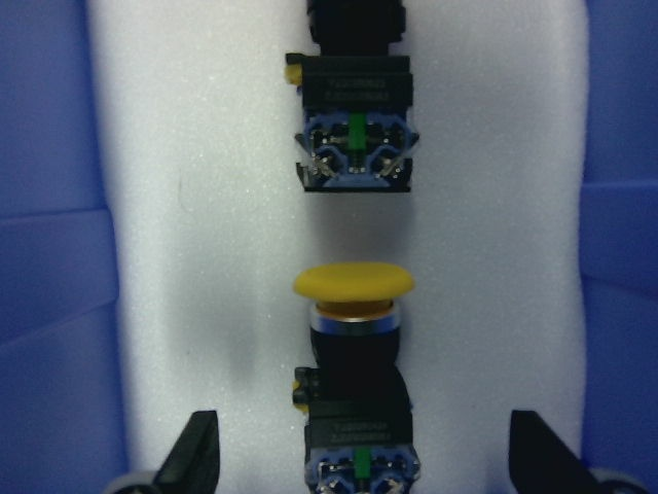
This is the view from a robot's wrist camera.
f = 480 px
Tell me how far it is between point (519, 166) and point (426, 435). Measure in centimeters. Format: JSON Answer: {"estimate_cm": 10.5}
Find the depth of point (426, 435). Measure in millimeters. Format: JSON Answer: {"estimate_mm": 180}
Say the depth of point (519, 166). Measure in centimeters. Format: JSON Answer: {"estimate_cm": 17.0}
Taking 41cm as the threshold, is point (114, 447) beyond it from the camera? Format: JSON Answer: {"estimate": false}
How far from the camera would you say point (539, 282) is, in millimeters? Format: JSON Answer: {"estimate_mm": 174}
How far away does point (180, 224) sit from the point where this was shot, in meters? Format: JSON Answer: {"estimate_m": 0.171}
